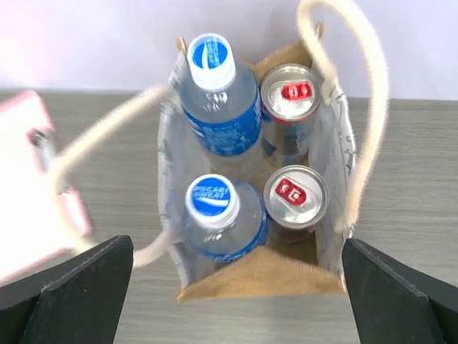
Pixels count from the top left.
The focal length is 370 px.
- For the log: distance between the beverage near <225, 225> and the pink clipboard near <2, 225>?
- Approximately 13.9 inches.
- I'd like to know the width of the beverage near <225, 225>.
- Approximately 2.2 inches.
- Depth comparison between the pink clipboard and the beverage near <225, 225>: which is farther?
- The pink clipboard.
